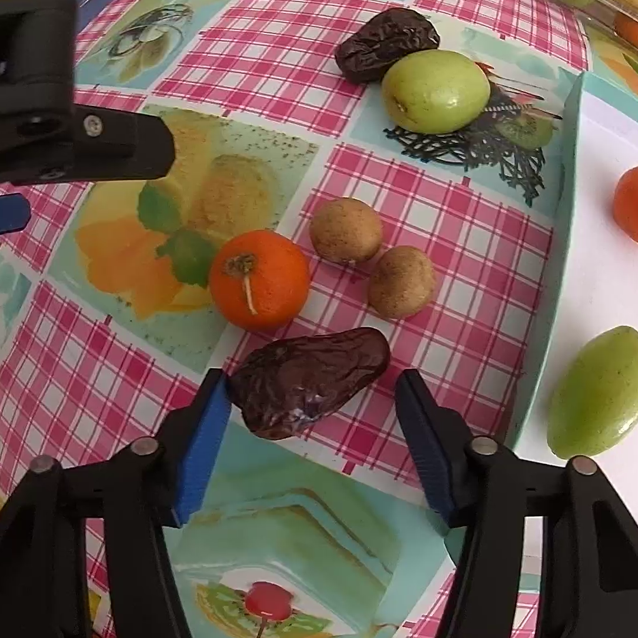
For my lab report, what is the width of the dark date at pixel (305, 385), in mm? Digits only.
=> 28
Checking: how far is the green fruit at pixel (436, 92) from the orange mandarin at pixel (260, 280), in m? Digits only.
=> 0.101
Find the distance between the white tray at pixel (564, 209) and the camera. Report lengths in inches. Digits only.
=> 4.6
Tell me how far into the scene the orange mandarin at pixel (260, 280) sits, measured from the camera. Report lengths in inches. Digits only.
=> 4.5
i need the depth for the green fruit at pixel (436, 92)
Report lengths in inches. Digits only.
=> 4.9
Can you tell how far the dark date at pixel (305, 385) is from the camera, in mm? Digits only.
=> 106
